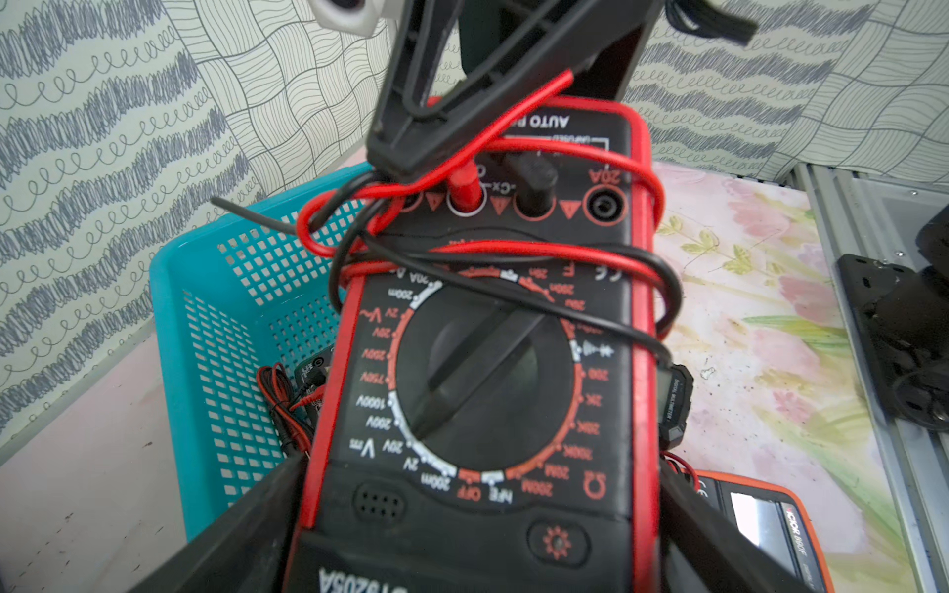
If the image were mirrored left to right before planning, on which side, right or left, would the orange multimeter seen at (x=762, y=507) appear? Left.
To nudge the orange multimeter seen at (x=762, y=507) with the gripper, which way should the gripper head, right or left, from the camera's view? Right.
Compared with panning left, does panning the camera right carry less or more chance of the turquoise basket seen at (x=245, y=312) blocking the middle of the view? Less.
